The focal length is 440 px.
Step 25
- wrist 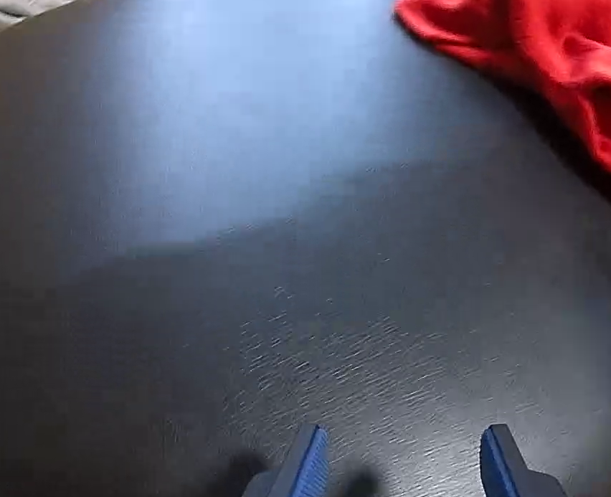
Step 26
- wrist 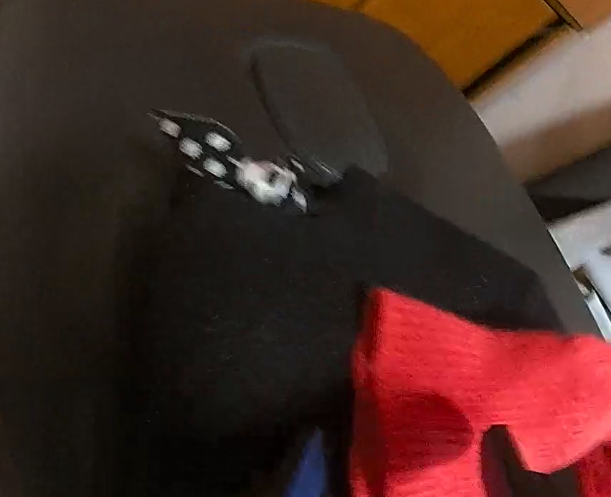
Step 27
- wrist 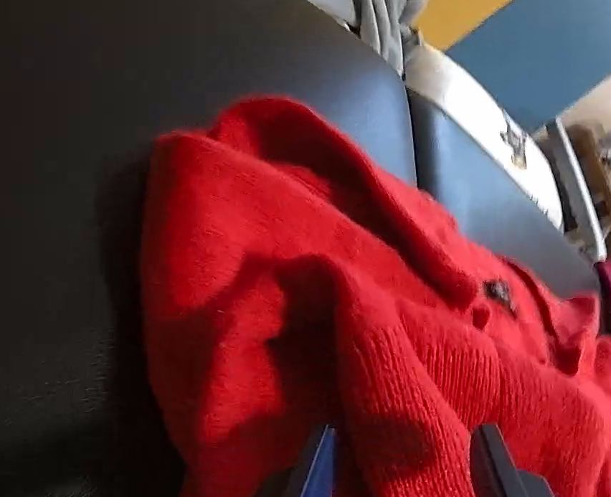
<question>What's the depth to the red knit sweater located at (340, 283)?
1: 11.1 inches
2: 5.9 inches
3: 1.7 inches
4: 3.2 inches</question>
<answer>2</answer>
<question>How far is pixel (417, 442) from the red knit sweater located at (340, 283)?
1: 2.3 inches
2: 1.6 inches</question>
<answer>1</answer>
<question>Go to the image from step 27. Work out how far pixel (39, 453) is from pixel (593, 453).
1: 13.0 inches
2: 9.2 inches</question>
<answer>2</answer>
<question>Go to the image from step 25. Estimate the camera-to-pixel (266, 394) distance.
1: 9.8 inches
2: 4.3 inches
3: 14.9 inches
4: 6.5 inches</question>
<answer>4</answer>
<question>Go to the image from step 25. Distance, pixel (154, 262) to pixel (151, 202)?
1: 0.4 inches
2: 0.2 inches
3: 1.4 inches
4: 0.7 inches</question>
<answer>3</answer>
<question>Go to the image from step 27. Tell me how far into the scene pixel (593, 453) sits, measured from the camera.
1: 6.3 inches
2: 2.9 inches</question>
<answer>1</answer>
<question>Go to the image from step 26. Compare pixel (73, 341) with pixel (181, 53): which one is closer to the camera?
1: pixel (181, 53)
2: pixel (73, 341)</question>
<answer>2</answer>
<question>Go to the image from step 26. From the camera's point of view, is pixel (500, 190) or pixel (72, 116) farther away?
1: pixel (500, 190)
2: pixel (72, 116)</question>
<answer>1</answer>
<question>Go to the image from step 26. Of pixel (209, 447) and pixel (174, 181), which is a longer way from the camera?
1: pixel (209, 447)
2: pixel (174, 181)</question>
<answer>2</answer>
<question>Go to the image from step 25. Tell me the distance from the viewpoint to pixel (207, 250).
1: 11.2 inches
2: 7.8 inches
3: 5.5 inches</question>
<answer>2</answer>
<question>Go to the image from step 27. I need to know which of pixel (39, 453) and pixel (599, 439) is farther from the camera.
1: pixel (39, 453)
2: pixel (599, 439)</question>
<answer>2</answer>
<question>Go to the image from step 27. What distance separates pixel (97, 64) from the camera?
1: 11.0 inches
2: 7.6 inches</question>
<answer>2</answer>
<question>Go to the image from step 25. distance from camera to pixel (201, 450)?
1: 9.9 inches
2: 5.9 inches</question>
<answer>2</answer>
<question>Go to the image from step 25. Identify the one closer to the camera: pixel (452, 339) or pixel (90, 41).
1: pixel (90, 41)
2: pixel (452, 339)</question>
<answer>2</answer>
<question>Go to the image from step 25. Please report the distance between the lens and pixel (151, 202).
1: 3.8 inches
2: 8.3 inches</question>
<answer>2</answer>
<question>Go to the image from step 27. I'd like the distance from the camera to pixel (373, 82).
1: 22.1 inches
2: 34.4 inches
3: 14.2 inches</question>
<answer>3</answer>
